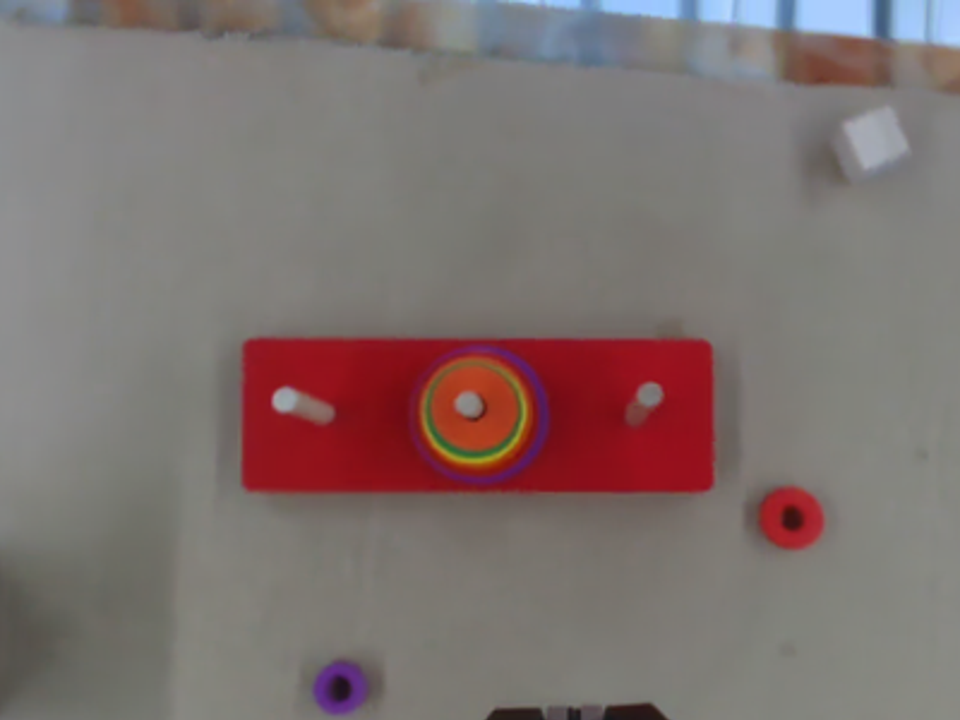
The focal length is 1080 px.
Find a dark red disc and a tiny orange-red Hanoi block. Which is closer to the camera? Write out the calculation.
Dark red disc: at (790, 507), depth ≈ 42.7 cm
Tiny orange-red Hanoi block: at (464, 416), depth ≈ 36.2 cm
Compare the depths: 36.2 < 42.7
Closer to the camera: tiny orange-red Hanoi block
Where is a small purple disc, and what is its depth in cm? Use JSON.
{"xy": [342, 687], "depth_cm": 42.1}
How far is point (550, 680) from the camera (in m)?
0.425
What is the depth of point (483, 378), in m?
0.372
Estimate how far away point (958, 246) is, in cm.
43.8
